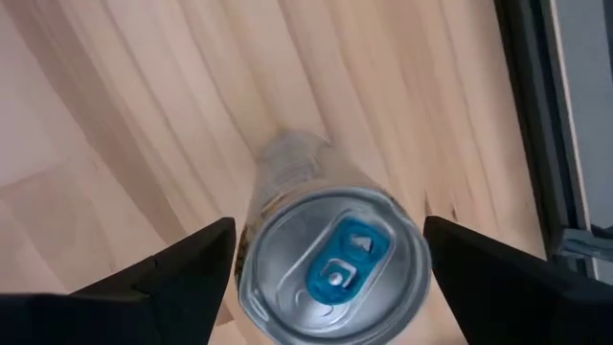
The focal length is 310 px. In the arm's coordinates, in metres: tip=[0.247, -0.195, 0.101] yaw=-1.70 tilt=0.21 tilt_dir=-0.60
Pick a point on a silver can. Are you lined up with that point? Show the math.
Silver can: at (332, 271)
Where the gripper would land: (335, 226)
Gap right in the picture ≈ -0.005 m
Gap up in the picture ≈ -0.005 m
Picture right, in the arm's axes = (cos(yaw), sin(yaw)) = (cos(-1.70), sin(-1.70)) = (-0.129, -0.992)
Picture up, in the arm's axes = (-sin(yaw), cos(yaw)) = (0.992, -0.129)
Move = gap right × picture right + gap up × picture up = -0.005 × (-0.129, -0.992) + (-0.005) × (0.992, -0.129) = (-0.004, 0.006) m
Target = tip + move = (0.247, -0.195) + (-0.004, 0.006) = (0.243, -0.189) m
Distance to move = √((-0.004)² + 0.006²) = 0.007 m
Lined up (within 0.02 m)? 0.007 < 0.02, so yes
